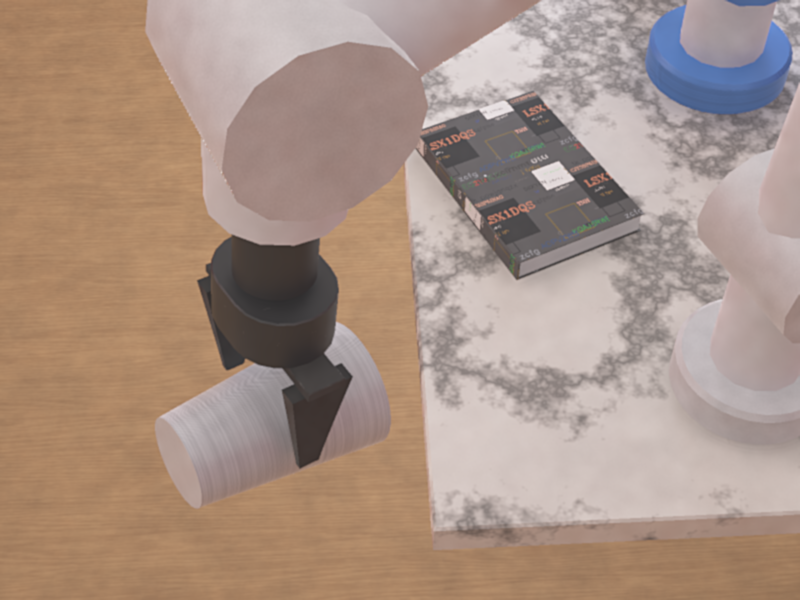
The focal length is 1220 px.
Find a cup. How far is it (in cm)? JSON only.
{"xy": [256, 431], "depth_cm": 64.0}
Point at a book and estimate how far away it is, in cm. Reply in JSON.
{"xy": [528, 184], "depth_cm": 102.0}
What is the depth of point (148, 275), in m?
1.930
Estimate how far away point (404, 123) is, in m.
0.493
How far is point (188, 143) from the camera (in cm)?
213.0
